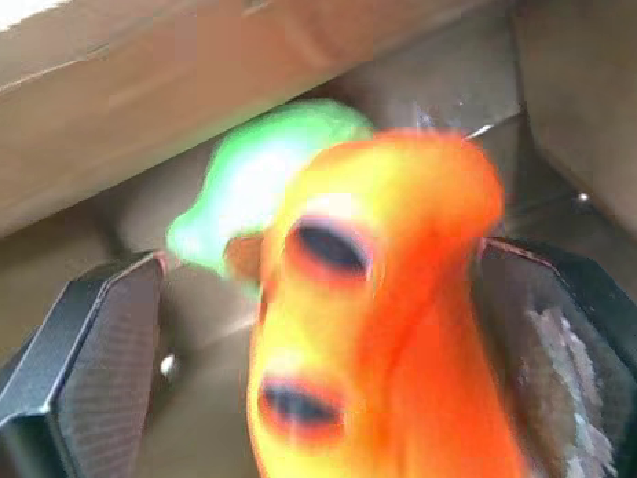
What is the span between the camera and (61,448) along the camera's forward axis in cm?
6.3

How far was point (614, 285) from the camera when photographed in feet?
0.258

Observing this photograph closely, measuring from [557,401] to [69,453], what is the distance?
0.218ft

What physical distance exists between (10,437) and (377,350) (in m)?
0.069

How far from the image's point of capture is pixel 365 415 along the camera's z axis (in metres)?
0.112

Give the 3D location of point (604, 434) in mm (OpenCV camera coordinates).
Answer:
(36, 25, 72)

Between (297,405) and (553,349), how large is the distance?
0.169 ft

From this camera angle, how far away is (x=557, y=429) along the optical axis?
0.081m

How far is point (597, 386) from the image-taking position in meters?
0.073

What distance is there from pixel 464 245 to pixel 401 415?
3.7cm

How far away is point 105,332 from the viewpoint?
0.076m

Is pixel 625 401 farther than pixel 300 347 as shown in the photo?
No

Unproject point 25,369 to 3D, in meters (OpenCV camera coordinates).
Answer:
(-0.036, 0.016, 0.065)

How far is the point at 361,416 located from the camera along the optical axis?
4.40 inches

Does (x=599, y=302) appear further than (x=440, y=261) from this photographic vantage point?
No

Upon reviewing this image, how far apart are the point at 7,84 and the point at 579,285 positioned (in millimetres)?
96

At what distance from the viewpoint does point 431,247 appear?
4.39 inches

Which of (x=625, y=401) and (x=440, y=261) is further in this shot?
(x=440, y=261)

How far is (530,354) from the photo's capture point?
0.089 m

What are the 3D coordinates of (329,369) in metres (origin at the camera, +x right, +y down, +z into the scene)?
(0.002, 0.026, 0.110)
